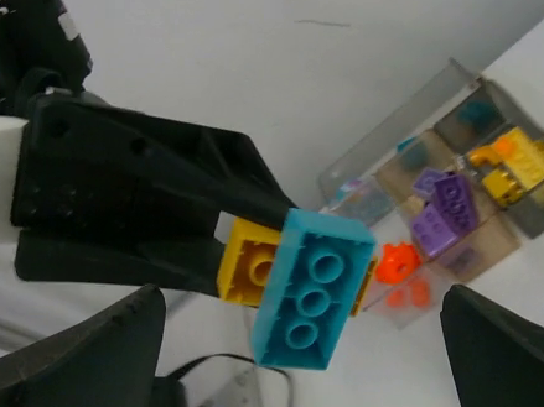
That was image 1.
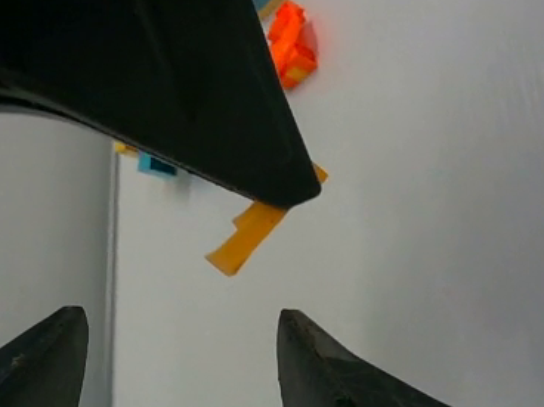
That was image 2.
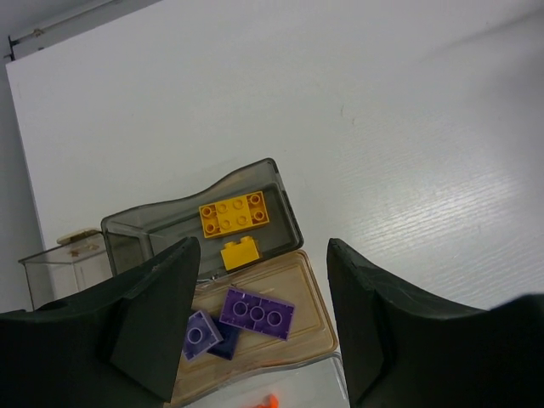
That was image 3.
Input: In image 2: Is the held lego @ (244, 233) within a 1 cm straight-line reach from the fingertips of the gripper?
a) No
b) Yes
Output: a)
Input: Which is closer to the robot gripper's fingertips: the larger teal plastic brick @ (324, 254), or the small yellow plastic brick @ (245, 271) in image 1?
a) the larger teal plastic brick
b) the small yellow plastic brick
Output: a)
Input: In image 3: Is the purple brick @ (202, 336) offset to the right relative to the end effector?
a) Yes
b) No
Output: b)
